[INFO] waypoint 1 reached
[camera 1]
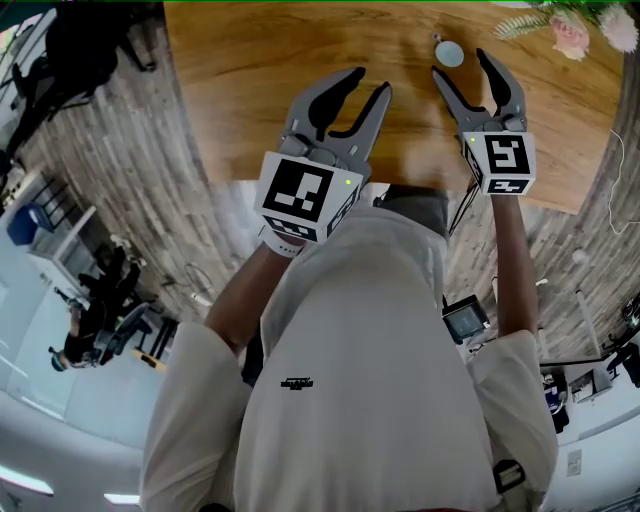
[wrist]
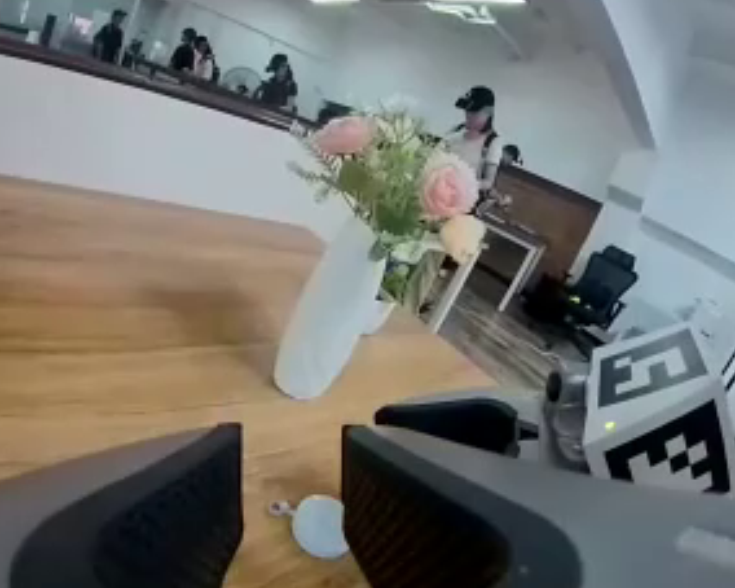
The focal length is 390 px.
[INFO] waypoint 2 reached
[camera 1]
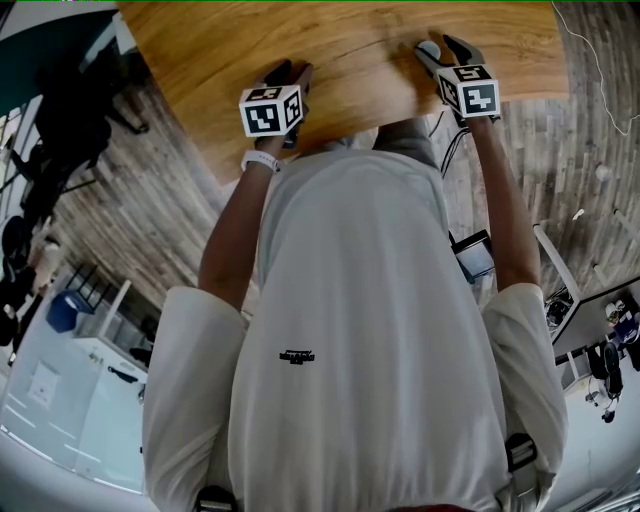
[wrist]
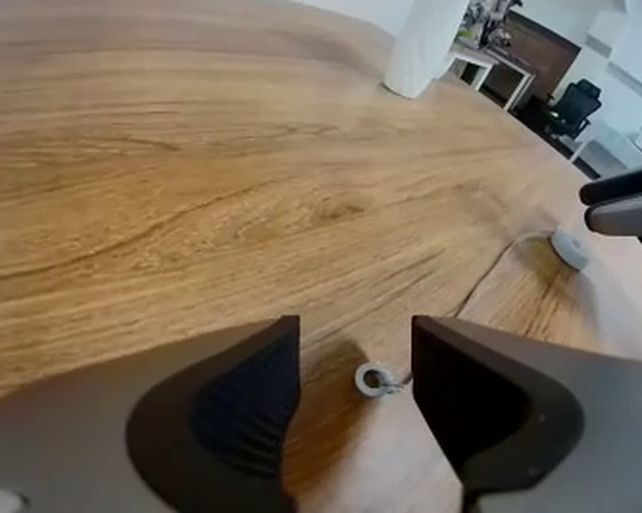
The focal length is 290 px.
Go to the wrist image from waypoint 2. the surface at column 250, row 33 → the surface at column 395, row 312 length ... 419 millimeters
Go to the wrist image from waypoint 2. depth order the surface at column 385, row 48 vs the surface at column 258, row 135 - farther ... The surface at column 385, row 48
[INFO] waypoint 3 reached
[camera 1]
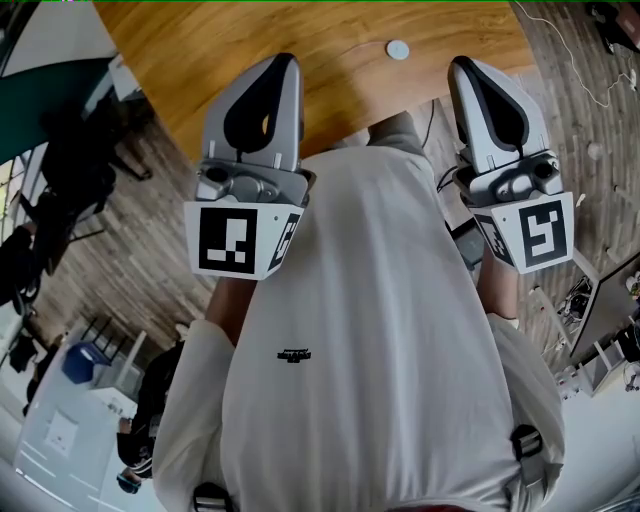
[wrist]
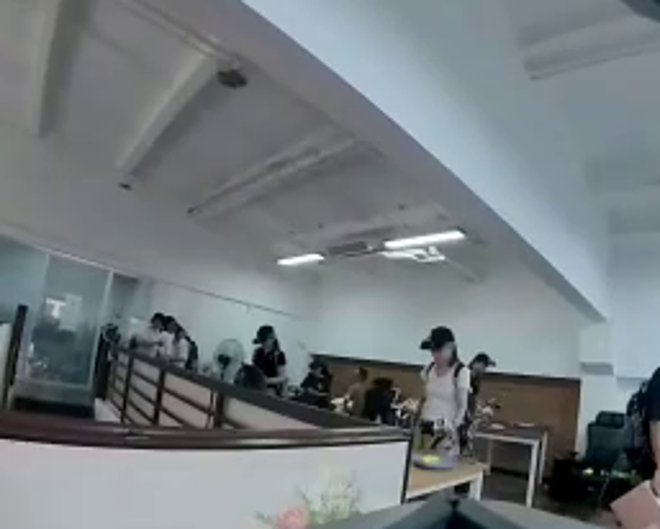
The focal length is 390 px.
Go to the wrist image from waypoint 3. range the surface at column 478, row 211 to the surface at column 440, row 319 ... 3581 millimeters
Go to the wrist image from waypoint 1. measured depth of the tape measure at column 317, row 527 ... 290 millimeters
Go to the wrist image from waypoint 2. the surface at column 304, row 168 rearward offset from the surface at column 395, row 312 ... 46 millimeters
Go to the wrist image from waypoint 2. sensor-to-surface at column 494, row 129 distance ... 414 millimeters
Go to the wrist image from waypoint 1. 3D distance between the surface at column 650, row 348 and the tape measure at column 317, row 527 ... 259 millimeters
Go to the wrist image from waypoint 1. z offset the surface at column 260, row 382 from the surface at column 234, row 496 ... 307 millimeters
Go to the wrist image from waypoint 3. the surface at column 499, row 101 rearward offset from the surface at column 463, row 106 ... 276 millimeters
